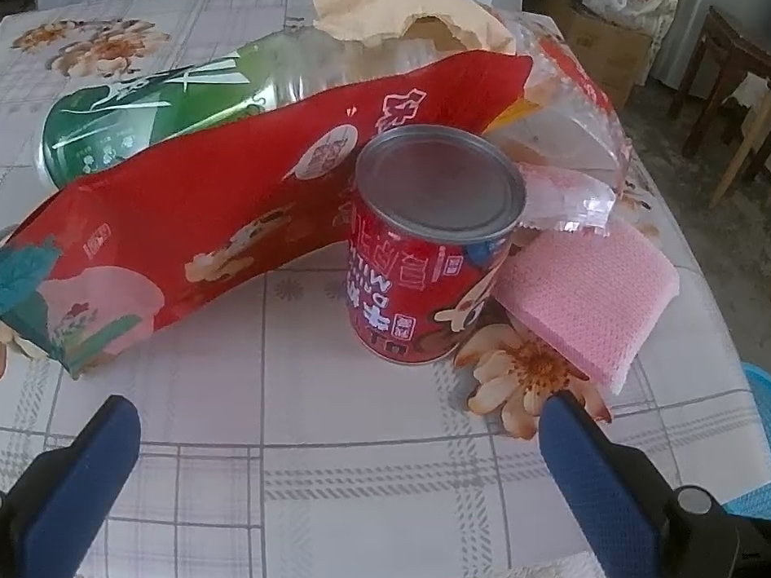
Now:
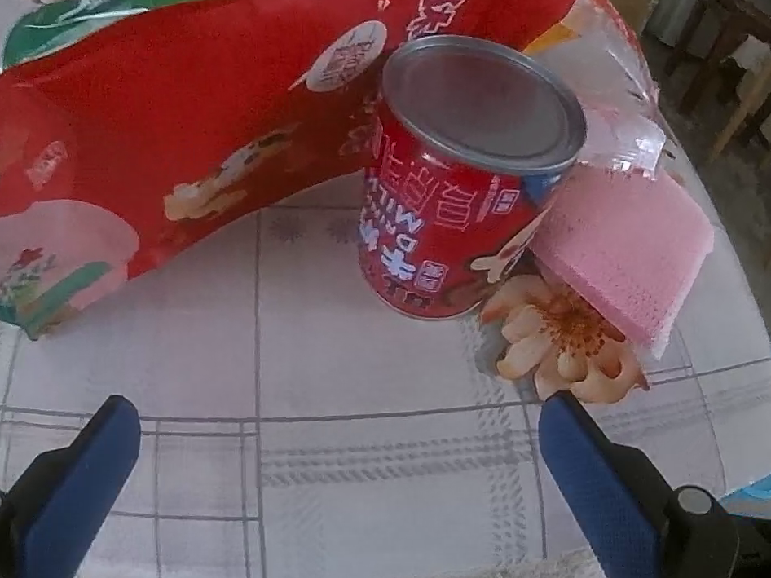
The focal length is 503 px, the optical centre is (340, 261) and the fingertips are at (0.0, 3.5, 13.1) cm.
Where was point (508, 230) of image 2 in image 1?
[458, 288]
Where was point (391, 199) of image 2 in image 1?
[366, 265]
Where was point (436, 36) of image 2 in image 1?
[403, 127]
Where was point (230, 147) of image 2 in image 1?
[238, 225]
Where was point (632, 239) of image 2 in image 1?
[589, 289]
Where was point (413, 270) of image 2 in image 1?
[388, 322]
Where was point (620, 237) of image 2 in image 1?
[578, 288]
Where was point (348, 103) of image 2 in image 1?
[335, 185]
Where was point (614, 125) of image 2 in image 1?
[563, 190]
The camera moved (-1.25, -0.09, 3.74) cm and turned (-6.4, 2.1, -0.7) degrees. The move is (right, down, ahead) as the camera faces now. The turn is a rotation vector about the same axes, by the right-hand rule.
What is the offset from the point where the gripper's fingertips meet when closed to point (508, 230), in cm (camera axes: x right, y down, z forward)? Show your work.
Same point in image 1: (458, 288)
Lens distortion: small
Without the rotation = (458, 288) rotated by (6.4, -2.1, 0.7) degrees = (439, 233)
Shift in x = 439 − 508 = -69 px
Pixels from centre = 439 − 340 = 99 px
Depth = (focal length × move right − pixels from centre × move ahead) ÷ shift = (503 × (-1.25) − 99 × 3.74) ÷ (-69) = (-628.75 − 370.26) ÷ (-69) = -999.01 ÷ (-69) = 14.5 cm
Right of the camera ≈ 5.0 cm
Down from the camera ≈ -0.9 cm
From the fingertips = (right, down, depth) − fingertips = (5.0, -0.9, 14.5) − (0.0, 3.5, 13.1) = (5.0, -4.4, 1.4) cm
Would the fingertips close on that exact spot? no
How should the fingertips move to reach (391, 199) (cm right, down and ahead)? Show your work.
Same point in image 1: (366, 265)
Lens distortion: small
Without the rotation = (366, 265) rotated by (6.4, -2.1, 0.7) degrees = (348, 209)
Shift in x = 348 − 391 = -43 px
Pixels from centre = 348 − 340 = 8 px
Depth = (focal length × move right − pixels from centre × move ahead) ÷ shift = (503 × (-1.25) − 8 × 3.74) ÷ (-43) = (-628.75 − 29.92) ÷ (-43) = -658.67 ÷ (-43) = 15.3 cm
Right of the camera = (x − centre x) × depth ÷ focal length = (391 − 340) × 15.3 ÷ 503 = 1.6 cm
Down from the camera = (y − centre y) × depth ÷ focal length = (199 − 261) × 15.3 ÷ 503 = -1.9 cm
From the fingertips = (right, down, depth) − fingertips = (1.6, -1.9, 15.3) − (0.0, 3.5, 13.1) = (1.6, -5.4, 2.2) cm
Would the fingertips close on that exact spot? no
